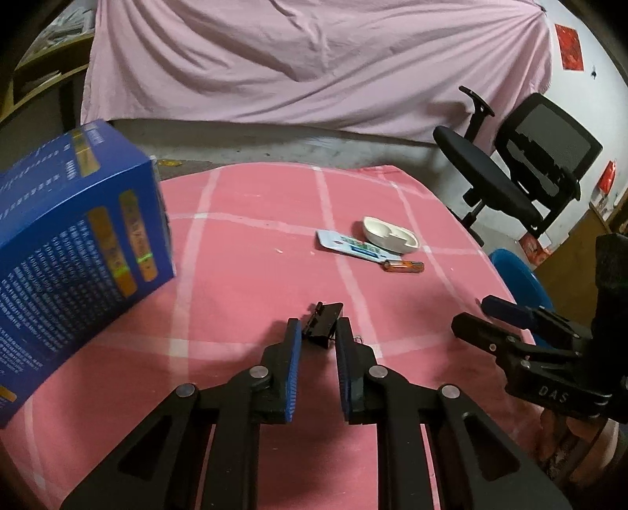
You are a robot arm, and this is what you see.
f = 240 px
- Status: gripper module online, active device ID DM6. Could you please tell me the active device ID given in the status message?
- The active device ID is DM6.
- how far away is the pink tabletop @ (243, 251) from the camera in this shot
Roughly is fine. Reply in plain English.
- The depth is 15 centimetres.
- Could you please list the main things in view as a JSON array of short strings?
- ["blue box", "table with a checked cloth", "office chair", "hanging pink cloth", "small white dish", "light blue packet", "small brown cylinder", "small black clip-like object", "black gripper jaws", "second black gripper", "hand"]
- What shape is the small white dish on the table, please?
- Oval with rounded ends
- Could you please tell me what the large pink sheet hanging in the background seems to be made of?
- Fabric
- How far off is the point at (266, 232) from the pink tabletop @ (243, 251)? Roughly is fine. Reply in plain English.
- About 3 centimetres, straight-line.
